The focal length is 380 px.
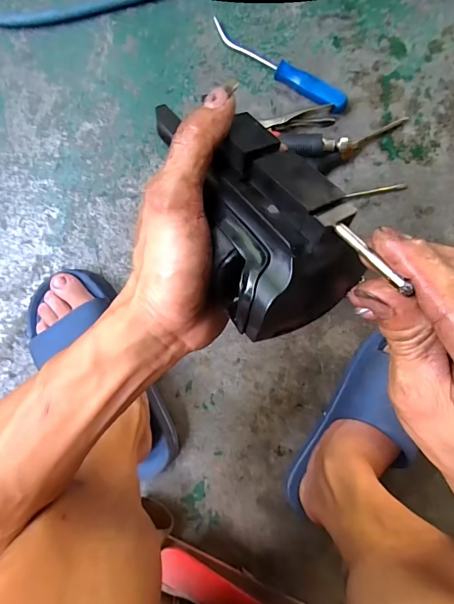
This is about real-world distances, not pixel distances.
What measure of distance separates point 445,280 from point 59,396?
0.639ft

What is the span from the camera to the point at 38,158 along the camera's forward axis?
0.499 meters

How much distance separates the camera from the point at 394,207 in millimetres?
512

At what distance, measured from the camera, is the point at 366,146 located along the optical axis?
50.4 cm

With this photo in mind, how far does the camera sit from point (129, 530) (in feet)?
0.778

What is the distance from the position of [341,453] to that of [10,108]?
0.591 metres

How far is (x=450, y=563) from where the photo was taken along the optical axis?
0.781ft

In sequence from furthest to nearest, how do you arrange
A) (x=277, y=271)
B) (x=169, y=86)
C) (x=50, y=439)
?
(x=169, y=86) > (x=50, y=439) > (x=277, y=271)

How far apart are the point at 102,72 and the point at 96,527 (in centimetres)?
51.1

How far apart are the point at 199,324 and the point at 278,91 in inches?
16.28

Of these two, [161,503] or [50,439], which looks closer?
[50,439]

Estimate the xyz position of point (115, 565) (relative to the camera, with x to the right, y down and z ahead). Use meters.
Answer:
(-0.061, 0.145, 0.209)

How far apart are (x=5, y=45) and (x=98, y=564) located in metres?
0.600

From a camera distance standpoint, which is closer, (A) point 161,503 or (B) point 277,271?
(B) point 277,271

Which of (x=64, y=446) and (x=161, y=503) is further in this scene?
(x=161, y=503)

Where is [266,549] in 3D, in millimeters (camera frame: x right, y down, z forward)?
(54, 336, 517)

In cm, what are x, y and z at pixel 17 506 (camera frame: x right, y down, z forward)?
(-11.4, 11.1, 20.8)

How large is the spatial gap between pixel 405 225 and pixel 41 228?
1.594 ft

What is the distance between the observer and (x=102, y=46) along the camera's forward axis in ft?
1.604

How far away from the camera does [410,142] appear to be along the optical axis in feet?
1.656

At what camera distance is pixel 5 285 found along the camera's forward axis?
0.503 metres

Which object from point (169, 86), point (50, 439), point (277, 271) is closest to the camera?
point (277, 271)

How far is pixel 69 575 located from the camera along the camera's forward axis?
190 mm
